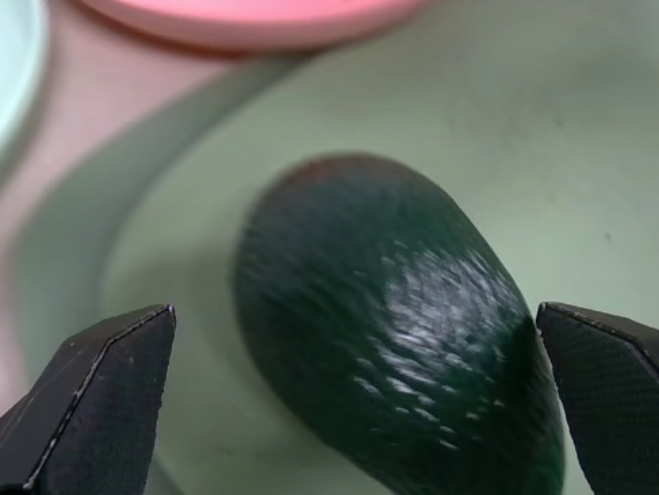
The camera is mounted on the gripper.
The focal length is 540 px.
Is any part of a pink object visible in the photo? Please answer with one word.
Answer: Yes
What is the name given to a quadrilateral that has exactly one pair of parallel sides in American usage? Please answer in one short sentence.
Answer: Such a quadrilateral is called a trapezoid.
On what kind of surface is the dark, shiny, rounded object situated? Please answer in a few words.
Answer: On a pale green surface
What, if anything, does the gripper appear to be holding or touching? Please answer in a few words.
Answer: Possibly the dark green object
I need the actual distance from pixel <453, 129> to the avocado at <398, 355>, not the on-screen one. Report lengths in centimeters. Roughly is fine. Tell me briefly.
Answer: About 12cm, straight-line.
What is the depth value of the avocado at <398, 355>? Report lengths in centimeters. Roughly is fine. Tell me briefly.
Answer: 9cm from the camera.
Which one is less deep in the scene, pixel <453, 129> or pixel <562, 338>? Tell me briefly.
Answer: Pretty sure it's pixel <562, 338>.
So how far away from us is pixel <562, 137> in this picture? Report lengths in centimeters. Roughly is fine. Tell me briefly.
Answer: About 20cm.
